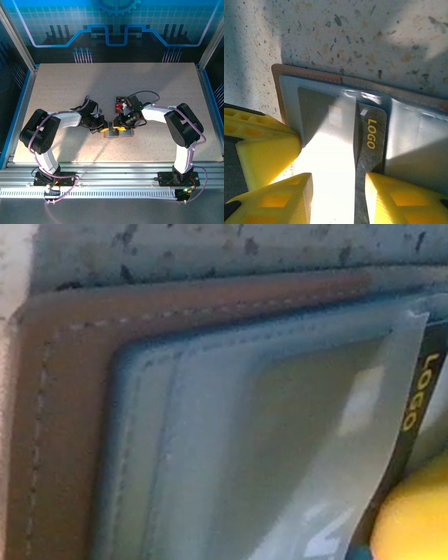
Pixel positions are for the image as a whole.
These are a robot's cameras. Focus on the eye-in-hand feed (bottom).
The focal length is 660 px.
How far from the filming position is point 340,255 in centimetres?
9.8

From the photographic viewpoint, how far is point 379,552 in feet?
0.44

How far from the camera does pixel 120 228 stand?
0.224 ft

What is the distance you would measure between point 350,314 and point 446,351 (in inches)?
1.39

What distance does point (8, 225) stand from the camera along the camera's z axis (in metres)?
0.06

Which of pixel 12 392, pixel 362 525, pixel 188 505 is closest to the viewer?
pixel 12 392

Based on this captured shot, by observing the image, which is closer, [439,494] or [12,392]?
[12,392]

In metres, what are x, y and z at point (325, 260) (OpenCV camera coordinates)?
(0.014, -0.019, 0.096)

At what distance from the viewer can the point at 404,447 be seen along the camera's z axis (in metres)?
0.13

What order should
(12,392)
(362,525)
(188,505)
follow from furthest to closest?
(362,525)
(188,505)
(12,392)

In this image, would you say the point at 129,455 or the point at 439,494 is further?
the point at 439,494

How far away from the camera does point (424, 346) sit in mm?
115

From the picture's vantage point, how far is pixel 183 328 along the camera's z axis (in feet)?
0.25

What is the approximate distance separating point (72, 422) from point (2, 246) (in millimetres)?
20

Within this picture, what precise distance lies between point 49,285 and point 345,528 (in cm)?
7.9

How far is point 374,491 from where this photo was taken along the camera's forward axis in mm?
125

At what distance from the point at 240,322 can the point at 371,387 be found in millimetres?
35

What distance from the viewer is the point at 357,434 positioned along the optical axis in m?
0.11

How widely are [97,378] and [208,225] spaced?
0.074ft

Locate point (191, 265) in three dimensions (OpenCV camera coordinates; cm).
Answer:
(-0.4, -1.5, 7.7)

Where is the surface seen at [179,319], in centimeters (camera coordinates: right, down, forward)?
(-0.5, -0.8, 7.5)

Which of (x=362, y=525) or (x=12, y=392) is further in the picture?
(x=362, y=525)

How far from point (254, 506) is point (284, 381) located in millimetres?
20
